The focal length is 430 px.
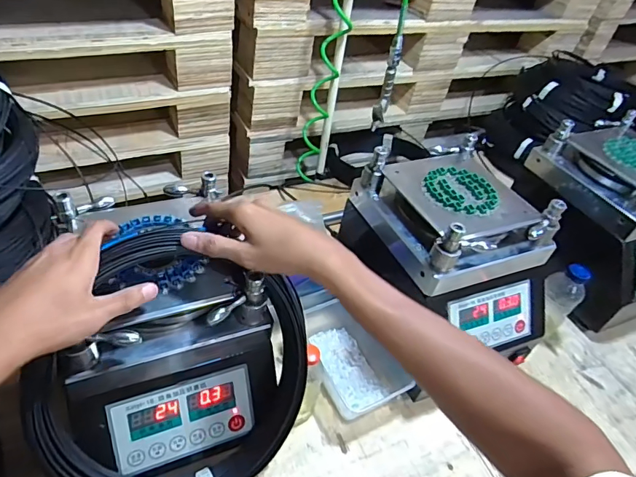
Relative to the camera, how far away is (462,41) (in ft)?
3.79

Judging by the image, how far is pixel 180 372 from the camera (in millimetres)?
464

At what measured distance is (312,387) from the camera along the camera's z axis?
25.90 inches

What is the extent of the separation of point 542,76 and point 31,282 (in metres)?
1.29

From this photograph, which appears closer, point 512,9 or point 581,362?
point 581,362

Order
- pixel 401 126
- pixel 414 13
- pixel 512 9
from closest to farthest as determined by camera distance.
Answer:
pixel 414 13 < pixel 401 126 < pixel 512 9

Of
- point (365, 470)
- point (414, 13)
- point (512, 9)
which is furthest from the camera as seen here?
point (512, 9)

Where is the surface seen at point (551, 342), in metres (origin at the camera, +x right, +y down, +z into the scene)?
(0.414, 0.184, 0.850)

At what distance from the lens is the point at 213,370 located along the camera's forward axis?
1.583 feet

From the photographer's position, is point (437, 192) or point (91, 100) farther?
point (91, 100)

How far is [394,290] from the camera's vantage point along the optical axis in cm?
40.1

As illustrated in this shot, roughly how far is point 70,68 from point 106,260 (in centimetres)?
66.5

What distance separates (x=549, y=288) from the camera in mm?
800

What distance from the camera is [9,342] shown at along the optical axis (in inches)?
11.47

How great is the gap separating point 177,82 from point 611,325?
1.01m

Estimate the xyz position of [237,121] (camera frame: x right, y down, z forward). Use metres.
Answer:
(-0.208, -0.299, 1.067)

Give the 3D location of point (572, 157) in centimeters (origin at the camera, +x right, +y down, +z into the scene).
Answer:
(46.6, -15.4, 85.5)

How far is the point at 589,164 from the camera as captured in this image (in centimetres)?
82.3

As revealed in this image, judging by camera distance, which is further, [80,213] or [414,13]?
[414,13]

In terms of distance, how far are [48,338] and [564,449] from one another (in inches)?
15.42

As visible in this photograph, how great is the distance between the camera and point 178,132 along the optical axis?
954 millimetres

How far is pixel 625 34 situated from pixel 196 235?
1.99 meters

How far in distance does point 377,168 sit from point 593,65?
46.39 inches
